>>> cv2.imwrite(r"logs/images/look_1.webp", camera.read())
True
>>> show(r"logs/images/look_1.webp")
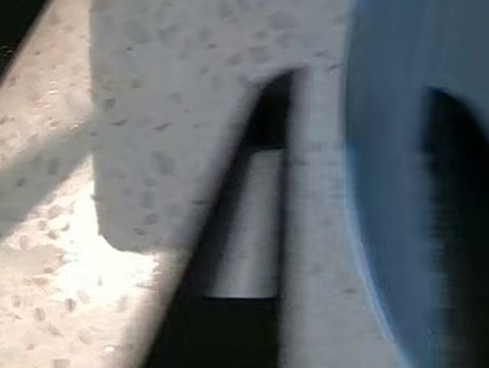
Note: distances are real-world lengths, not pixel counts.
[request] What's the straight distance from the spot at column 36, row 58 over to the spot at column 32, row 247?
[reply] 37 mm.
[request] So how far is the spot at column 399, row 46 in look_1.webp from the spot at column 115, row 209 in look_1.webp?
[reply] 63 mm.
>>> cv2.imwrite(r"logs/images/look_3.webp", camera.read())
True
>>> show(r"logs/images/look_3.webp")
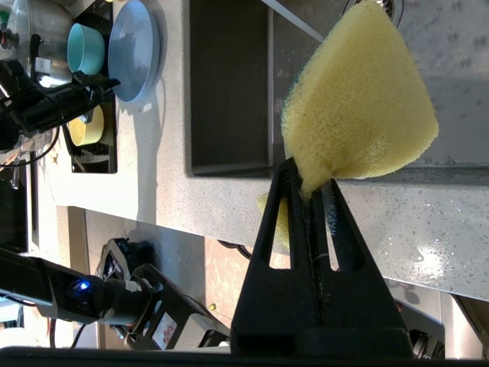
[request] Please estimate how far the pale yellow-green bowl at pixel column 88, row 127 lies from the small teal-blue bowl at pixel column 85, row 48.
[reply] 185 mm.
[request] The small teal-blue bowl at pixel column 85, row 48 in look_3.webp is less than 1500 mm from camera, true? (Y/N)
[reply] Y.
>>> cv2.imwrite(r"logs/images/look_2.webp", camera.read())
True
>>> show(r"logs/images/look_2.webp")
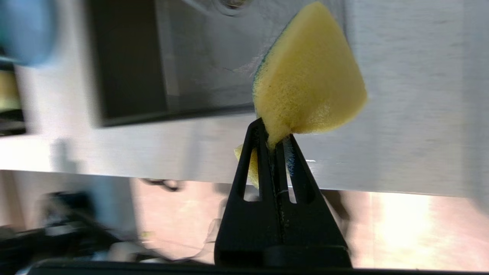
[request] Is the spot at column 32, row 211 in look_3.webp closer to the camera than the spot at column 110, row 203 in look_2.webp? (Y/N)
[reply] Y.
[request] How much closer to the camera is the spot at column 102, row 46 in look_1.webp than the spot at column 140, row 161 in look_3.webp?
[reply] 622 mm.
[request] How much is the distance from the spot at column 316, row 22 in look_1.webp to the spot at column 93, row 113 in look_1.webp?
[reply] 45 mm.
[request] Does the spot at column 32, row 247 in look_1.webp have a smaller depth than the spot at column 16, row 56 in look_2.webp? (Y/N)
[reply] Y.
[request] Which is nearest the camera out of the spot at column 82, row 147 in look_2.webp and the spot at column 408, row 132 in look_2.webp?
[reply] The spot at column 408, row 132 in look_2.webp.
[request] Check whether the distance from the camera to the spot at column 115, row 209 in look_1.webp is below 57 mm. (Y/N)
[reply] N.
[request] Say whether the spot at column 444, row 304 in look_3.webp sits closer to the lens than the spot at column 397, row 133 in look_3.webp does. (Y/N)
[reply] N.
